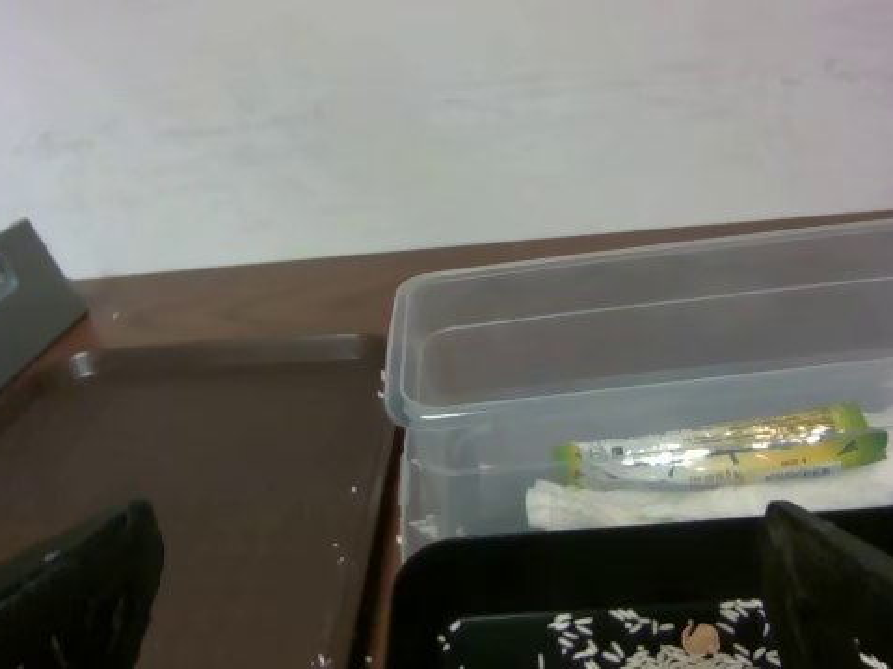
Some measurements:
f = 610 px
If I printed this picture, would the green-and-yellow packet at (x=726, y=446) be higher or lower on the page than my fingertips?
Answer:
higher
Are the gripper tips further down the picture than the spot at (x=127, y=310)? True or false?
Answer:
true
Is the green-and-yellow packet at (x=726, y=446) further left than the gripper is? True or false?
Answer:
false
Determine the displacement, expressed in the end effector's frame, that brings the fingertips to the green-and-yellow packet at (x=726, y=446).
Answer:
right 119 mm, then down 83 mm, then forward 146 mm
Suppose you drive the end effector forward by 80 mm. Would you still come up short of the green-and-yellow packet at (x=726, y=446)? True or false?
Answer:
true
